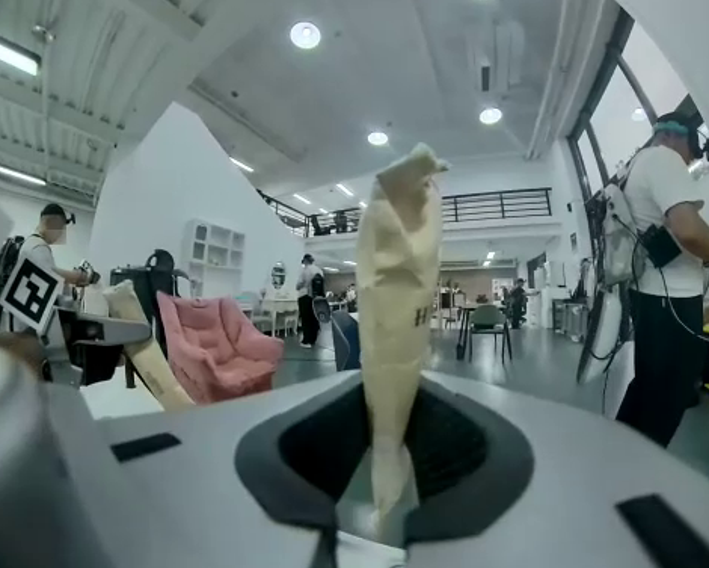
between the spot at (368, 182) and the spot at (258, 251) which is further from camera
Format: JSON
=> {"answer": "spot at (368, 182)"}
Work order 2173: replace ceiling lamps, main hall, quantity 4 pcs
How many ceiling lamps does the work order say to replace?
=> 4 pcs
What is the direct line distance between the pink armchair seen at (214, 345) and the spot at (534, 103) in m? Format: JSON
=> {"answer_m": 6.97}
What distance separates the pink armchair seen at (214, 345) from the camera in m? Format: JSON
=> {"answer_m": 1.48}
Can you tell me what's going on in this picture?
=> A gripper holds up a crumpled, cream-coloured wrapped item in a large, bright indoor space with furniture and several people, some wearing headgear and backpacks.
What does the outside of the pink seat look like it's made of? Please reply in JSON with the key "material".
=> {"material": "fabric"}
